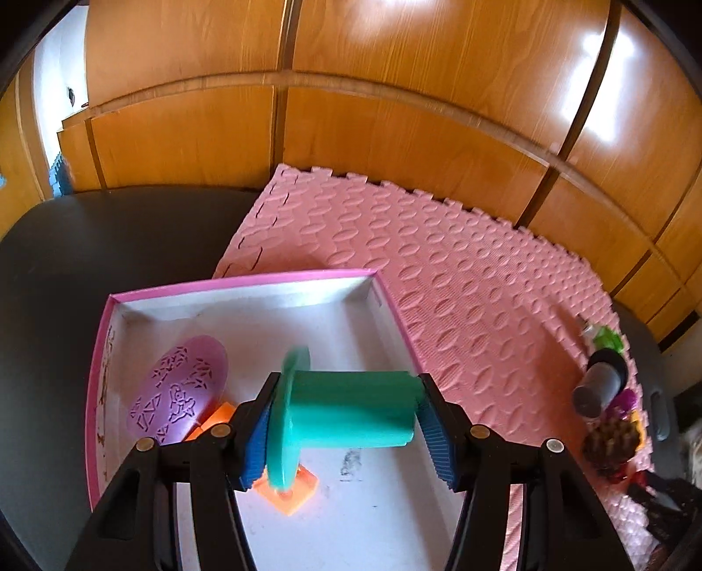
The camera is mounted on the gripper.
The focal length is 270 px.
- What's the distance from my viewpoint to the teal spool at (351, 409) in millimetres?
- 96mm
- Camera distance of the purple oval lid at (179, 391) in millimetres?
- 107mm
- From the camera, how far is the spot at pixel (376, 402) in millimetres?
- 98mm
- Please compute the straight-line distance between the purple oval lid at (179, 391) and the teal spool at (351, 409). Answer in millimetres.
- 84mm
